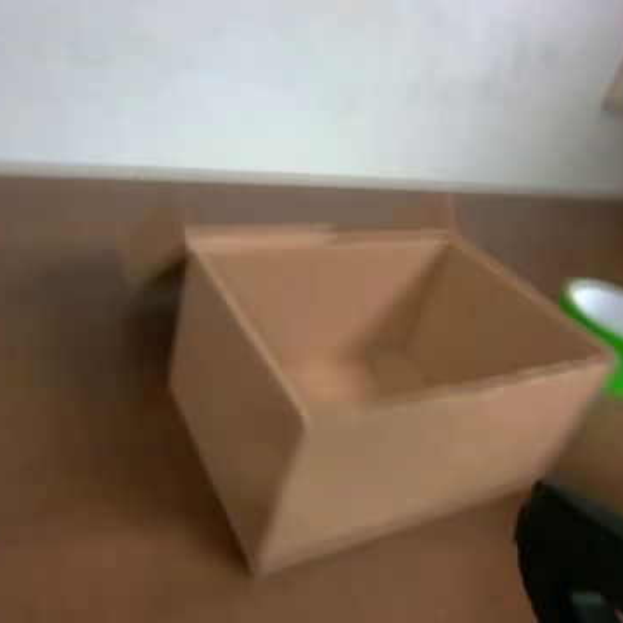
Compared with the jaws, is the box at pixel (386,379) on the left or the right? Answer in JSON.
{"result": "right"}

Along the gripper's pointing direction, how far is the fingertip plane from the box? [centimetres] Answer in JSON.
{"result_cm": 26.6}

